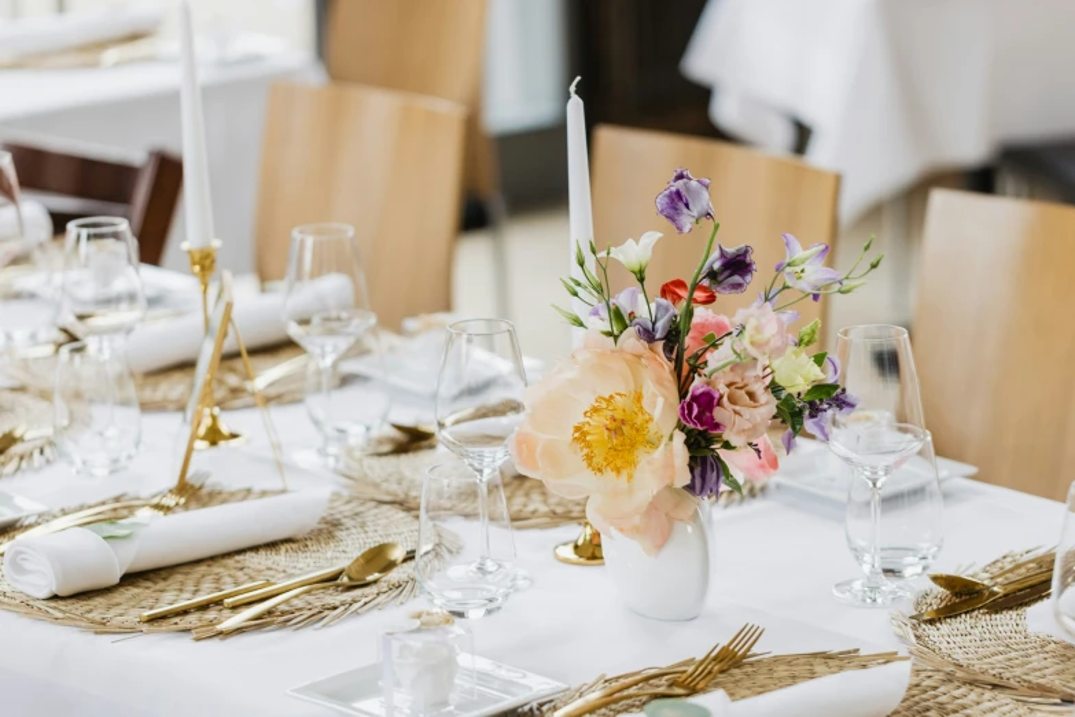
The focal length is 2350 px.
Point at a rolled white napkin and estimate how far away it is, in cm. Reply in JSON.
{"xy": [245, 316], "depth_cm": 246.7}
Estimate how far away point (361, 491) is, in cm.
201.4
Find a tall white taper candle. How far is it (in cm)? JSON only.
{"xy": [578, 195], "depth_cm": 178.1}
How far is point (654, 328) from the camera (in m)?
1.652
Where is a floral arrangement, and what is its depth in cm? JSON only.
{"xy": [681, 378], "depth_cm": 166.9}
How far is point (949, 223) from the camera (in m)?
2.358
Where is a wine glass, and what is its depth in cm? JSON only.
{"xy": [876, 436], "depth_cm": 178.0}
